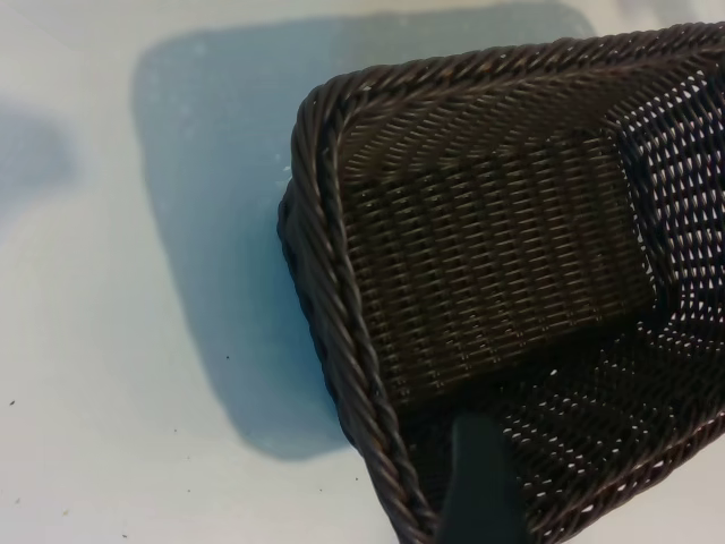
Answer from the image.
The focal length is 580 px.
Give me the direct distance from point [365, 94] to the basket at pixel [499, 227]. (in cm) 8.8
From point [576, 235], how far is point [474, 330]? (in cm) 5.8
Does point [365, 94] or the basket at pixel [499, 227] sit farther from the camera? basket at pixel [499, 227]
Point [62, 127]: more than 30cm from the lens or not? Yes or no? No.
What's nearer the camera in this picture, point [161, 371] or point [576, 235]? point [161, 371]
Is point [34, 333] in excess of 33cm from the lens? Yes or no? No.
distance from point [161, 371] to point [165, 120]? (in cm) 7.5
